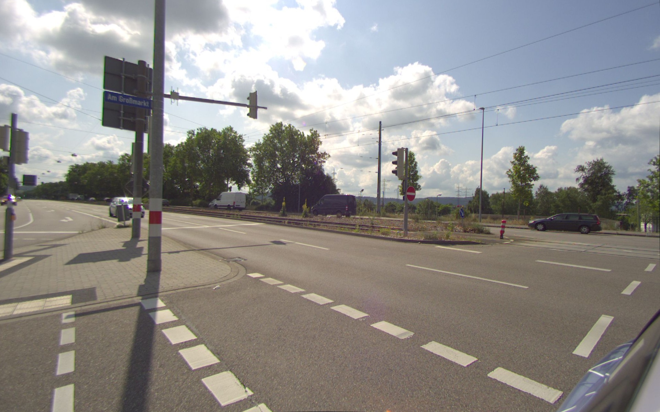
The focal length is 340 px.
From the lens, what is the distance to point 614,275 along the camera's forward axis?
695 cm

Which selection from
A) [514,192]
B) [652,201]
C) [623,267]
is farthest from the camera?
[514,192]

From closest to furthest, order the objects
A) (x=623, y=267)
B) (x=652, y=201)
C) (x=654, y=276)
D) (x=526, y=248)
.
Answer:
(x=654, y=276)
(x=623, y=267)
(x=526, y=248)
(x=652, y=201)

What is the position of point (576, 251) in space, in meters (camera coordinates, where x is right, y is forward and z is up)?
(7.66, 10.41, -1.44)

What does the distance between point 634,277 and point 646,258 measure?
11.7 feet

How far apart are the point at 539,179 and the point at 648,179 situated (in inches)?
316

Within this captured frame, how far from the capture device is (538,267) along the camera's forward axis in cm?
769

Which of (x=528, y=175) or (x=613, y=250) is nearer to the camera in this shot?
(x=613, y=250)

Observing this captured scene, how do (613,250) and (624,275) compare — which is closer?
(624,275)

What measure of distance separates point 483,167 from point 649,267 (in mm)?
31555

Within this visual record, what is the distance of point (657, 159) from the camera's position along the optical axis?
95.7 feet

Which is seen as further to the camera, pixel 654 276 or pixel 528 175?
pixel 528 175

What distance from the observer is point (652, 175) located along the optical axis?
2960cm

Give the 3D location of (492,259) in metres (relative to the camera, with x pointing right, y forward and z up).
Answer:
(4.17, 8.54, -1.39)

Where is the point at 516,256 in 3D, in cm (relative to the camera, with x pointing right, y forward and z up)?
(510, 911, -140)

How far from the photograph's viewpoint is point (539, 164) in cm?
3514

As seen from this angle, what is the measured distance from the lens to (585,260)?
8.68 metres

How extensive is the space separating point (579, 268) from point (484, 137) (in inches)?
1295

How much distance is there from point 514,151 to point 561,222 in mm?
12025

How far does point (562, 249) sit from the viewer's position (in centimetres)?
1086

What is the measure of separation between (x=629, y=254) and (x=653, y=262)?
1312mm

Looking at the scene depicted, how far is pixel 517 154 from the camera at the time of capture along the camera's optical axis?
3602 cm

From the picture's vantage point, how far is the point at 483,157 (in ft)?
122
